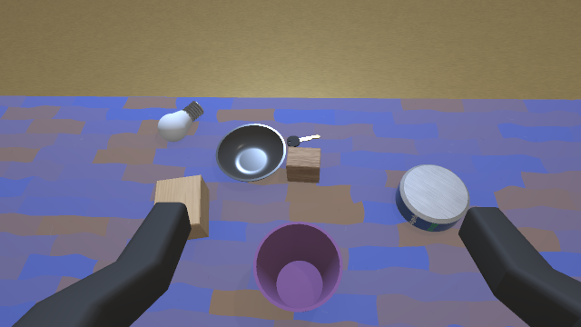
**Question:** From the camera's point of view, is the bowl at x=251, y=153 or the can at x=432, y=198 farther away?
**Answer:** the bowl

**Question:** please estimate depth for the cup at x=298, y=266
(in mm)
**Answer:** 390 millimeters

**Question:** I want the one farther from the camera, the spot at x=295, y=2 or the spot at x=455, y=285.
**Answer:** the spot at x=295, y=2

